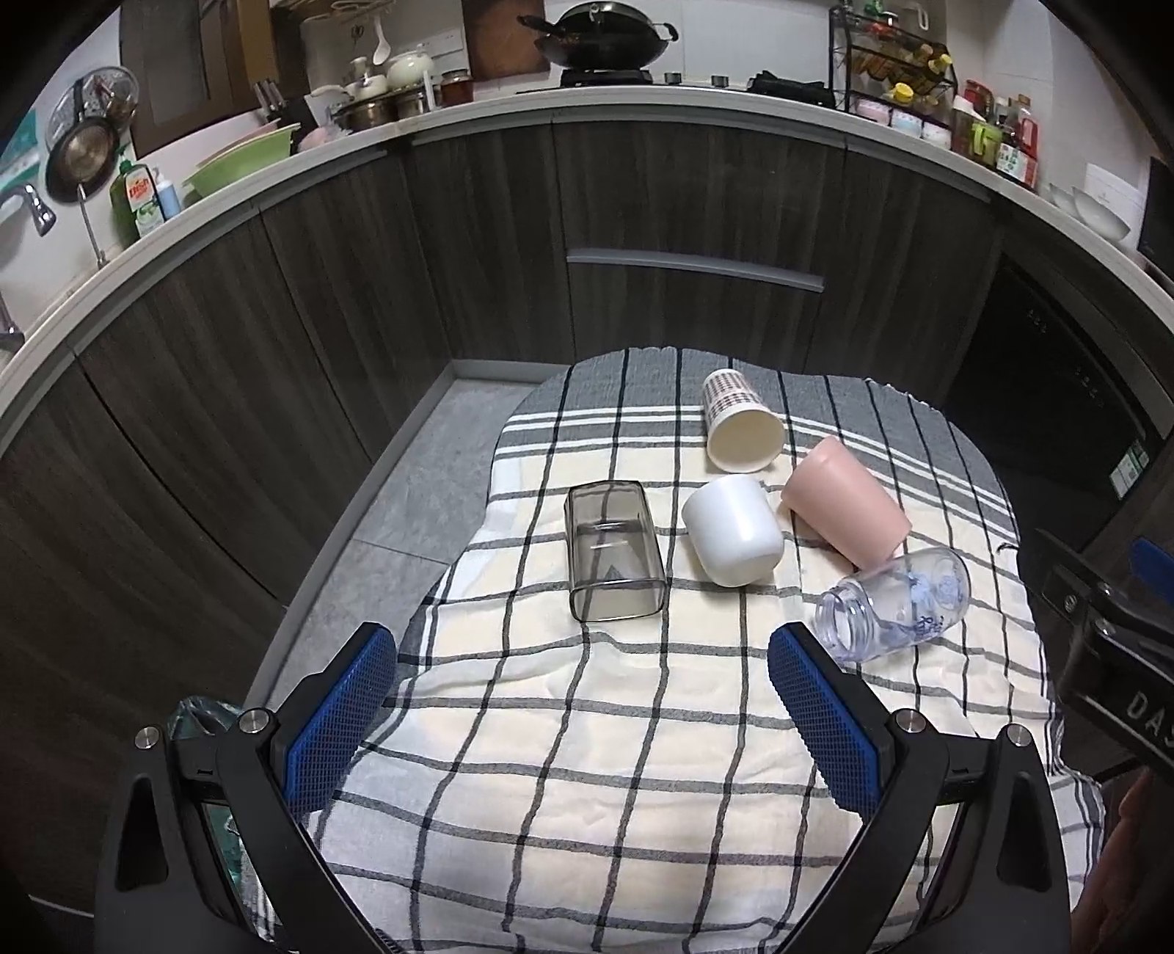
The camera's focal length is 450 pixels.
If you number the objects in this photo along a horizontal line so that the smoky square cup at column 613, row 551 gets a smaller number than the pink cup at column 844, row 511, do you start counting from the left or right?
left
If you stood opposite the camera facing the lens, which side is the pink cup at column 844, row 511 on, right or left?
left
